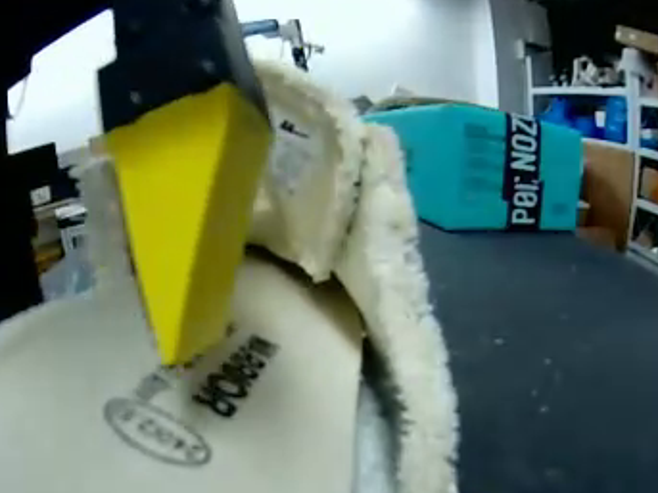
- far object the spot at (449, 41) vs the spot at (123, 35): The spot at (449, 41)
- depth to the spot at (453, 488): 60 mm
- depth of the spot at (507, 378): 169 mm
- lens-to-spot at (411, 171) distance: 521 mm
